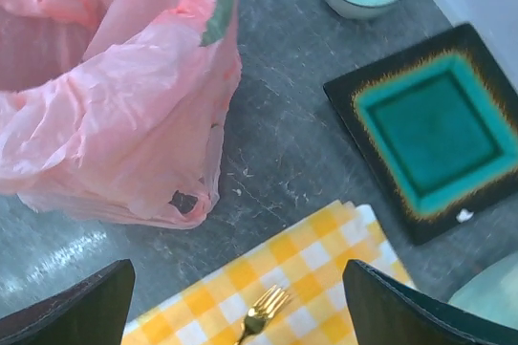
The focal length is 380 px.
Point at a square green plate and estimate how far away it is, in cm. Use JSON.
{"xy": [447, 138], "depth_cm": 43.3}
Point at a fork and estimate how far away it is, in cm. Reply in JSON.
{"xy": [275, 298], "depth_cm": 39.6}
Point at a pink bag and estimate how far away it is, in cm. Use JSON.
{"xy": [84, 99], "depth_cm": 18.6}
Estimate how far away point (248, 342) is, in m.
0.39
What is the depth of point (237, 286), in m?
0.40
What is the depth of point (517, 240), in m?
0.42
